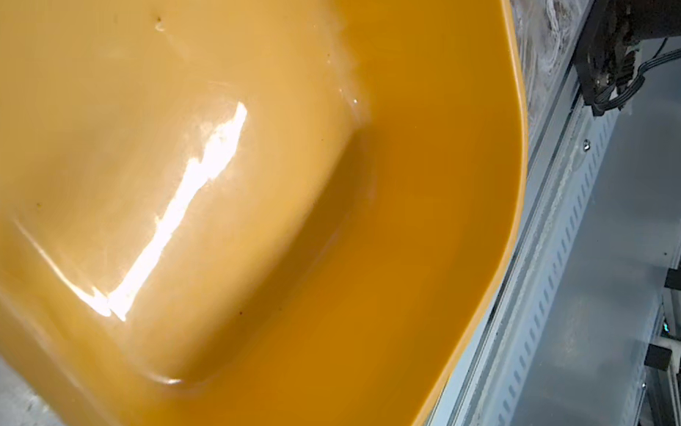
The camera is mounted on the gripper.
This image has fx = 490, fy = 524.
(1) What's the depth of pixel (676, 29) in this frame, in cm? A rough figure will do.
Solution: 43 cm or so.
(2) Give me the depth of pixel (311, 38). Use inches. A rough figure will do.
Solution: Estimated at 7 in.
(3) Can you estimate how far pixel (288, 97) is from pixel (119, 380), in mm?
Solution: They're about 103 mm apart.
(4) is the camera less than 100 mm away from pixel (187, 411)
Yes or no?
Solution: No
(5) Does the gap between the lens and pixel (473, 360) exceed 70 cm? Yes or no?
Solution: No
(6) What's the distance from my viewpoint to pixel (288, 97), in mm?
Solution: About 176 mm from the camera.
